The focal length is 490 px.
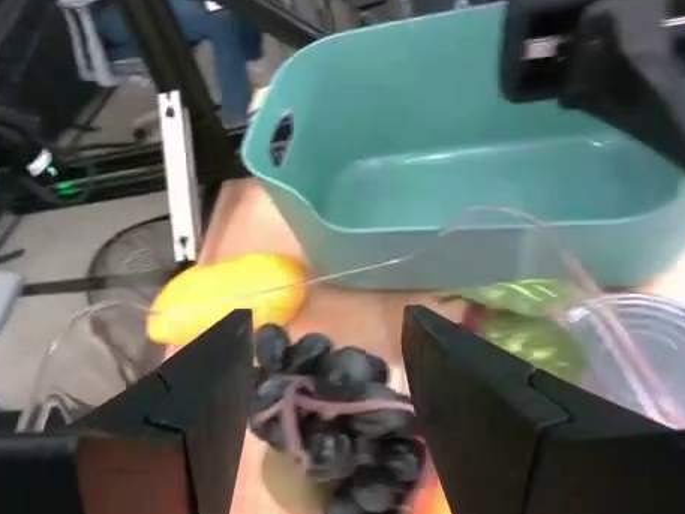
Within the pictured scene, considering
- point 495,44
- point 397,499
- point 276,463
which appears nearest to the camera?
point 397,499

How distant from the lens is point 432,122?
41.8 cm

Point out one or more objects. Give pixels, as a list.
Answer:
- grapes (330,405)

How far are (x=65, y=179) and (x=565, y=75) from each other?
528 mm

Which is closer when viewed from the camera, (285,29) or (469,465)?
(469,465)

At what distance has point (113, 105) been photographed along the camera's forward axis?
2.686m

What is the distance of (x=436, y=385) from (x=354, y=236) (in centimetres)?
20.6

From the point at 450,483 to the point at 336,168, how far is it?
0.365 metres

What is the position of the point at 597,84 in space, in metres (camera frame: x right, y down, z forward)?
(0.114, -0.078, 0.232)

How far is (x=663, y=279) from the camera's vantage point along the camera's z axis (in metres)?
0.317

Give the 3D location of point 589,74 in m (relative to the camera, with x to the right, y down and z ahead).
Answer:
(0.110, -0.082, 0.231)

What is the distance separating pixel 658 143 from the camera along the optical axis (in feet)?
0.708

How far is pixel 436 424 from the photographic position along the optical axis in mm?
92

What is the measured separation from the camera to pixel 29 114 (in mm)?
496

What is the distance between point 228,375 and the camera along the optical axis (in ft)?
0.252

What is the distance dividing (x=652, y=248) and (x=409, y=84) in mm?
211

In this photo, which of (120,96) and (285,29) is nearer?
(285,29)

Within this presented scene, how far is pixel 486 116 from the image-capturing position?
0.410m
